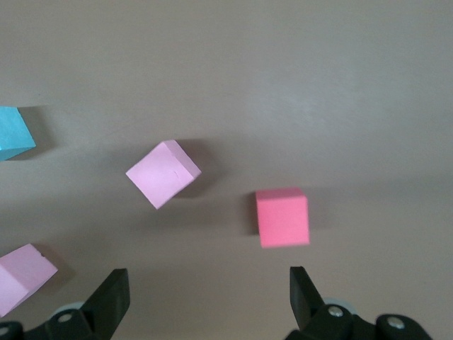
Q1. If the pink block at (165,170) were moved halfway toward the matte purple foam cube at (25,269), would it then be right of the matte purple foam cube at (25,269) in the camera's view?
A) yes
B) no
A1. A)

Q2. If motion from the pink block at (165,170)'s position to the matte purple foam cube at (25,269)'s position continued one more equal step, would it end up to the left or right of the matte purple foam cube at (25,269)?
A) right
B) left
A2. B)

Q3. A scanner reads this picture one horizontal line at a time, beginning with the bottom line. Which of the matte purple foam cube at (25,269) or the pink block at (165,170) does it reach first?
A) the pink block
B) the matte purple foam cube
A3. B)

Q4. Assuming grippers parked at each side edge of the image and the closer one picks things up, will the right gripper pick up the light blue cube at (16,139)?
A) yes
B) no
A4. B)

